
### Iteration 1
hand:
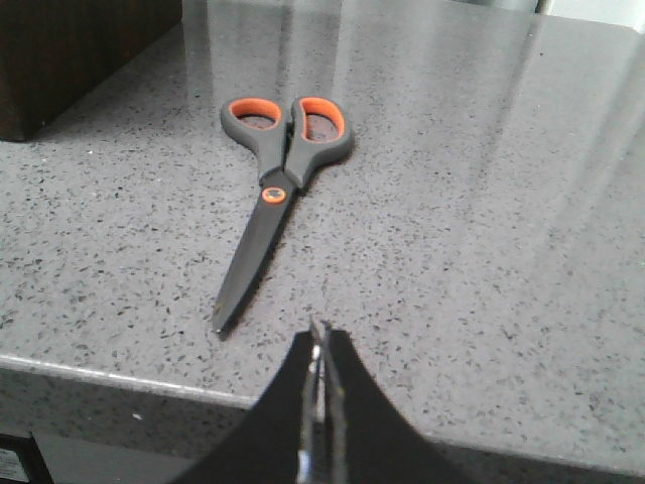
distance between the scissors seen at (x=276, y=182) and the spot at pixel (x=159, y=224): 2.1 in
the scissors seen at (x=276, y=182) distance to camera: 8.8 in
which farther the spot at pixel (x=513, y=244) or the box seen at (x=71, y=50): the box seen at (x=71, y=50)

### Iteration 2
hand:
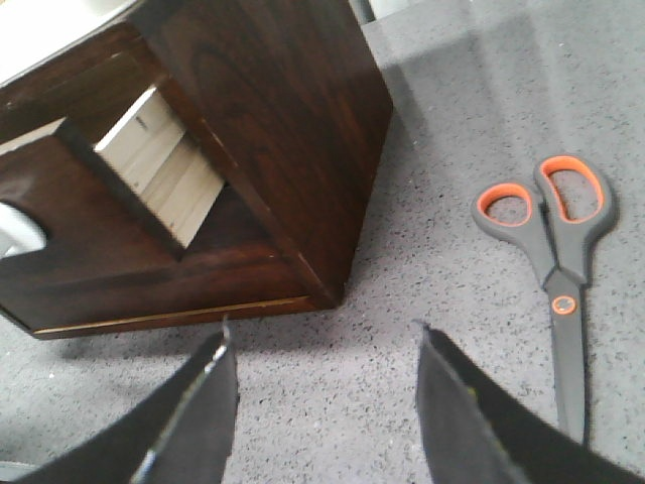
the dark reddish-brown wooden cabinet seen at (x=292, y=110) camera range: 11.3 in

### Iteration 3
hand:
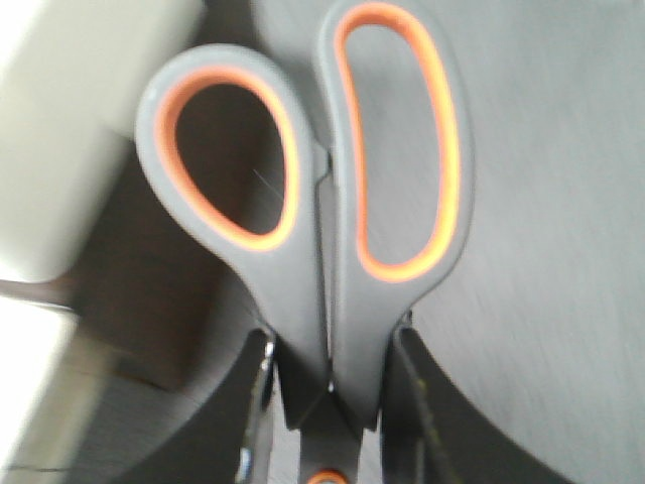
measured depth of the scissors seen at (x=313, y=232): 4.1 in
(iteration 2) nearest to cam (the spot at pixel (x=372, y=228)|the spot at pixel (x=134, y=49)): the spot at pixel (x=134, y=49)
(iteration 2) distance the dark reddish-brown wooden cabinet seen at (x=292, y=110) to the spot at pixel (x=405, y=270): 4.7 in
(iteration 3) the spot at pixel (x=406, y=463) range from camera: 2.6 in
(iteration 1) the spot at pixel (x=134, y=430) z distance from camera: 6.0 in
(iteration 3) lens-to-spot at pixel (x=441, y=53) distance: 4.2 in
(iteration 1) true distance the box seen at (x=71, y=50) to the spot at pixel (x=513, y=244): 9.6 in
